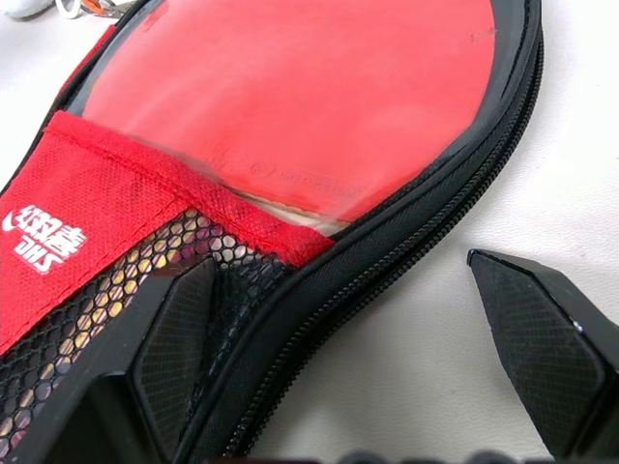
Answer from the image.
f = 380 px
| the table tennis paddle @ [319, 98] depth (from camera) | 119 millimeters |
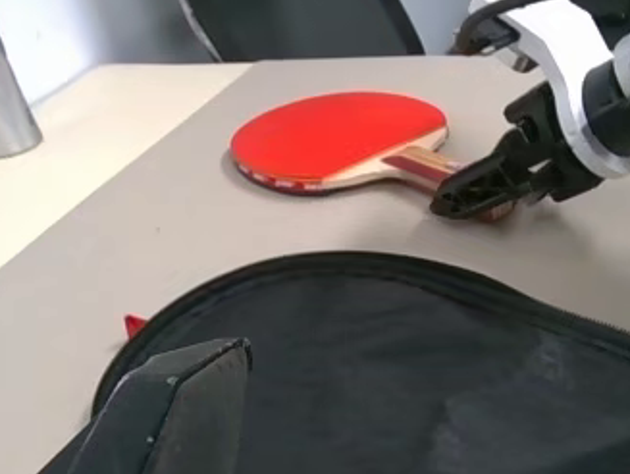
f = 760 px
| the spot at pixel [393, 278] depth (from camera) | 391 millimeters |
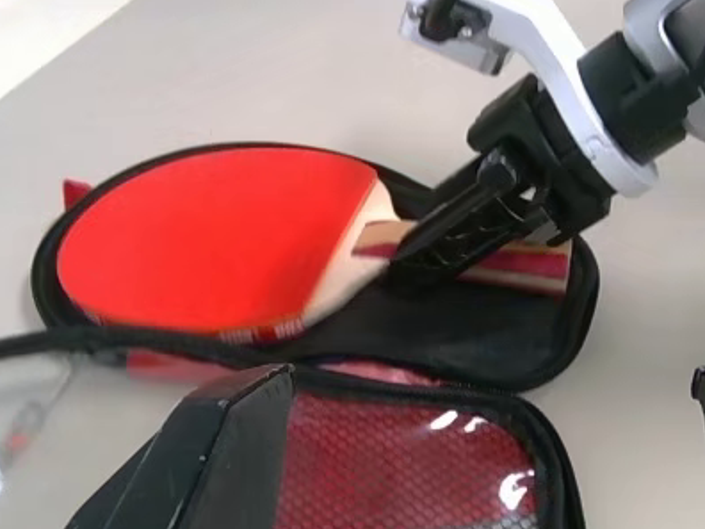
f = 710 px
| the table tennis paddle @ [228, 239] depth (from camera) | 361 millimeters |
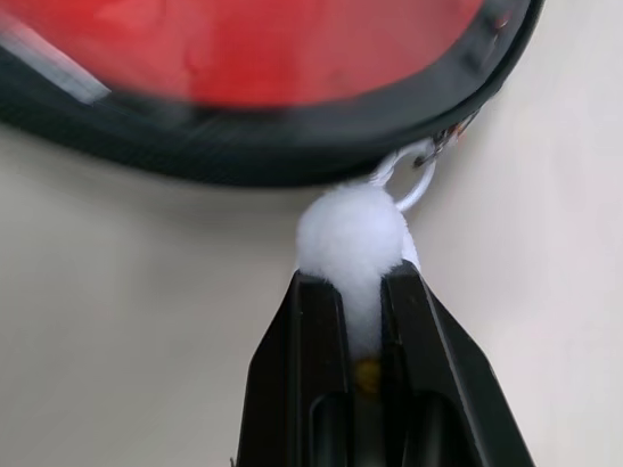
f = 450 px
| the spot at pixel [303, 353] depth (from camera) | 64 millimeters |
